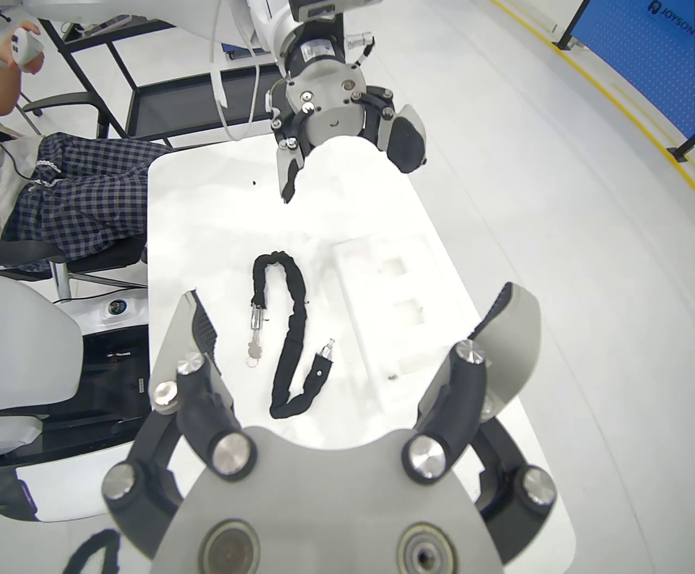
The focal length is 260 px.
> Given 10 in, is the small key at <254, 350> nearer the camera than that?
nope
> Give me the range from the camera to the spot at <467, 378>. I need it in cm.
7.4 cm
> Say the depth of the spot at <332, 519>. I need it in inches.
1.9 in
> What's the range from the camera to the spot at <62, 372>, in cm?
37.5 cm
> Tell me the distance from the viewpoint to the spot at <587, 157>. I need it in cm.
157.7 cm
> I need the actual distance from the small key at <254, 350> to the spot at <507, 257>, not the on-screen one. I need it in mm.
1278 mm
